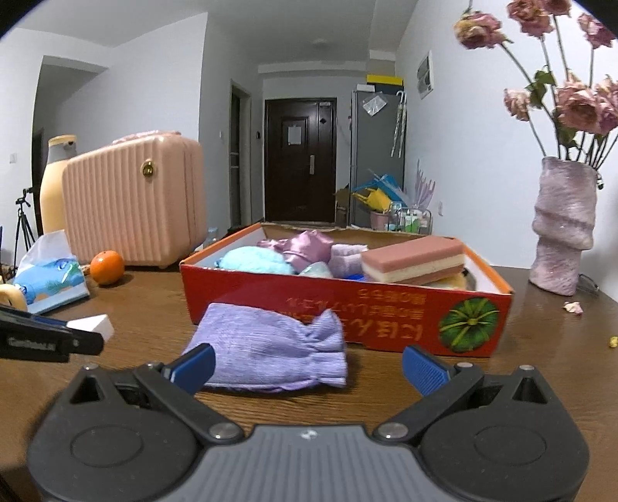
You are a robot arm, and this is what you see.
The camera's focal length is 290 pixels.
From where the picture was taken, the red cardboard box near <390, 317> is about twenty-four centimetres away.
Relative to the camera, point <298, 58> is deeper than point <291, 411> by three hundred twenty-four centimetres.
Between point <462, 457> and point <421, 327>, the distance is twenty-one centimetres.
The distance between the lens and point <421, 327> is twenty-four centimetres.
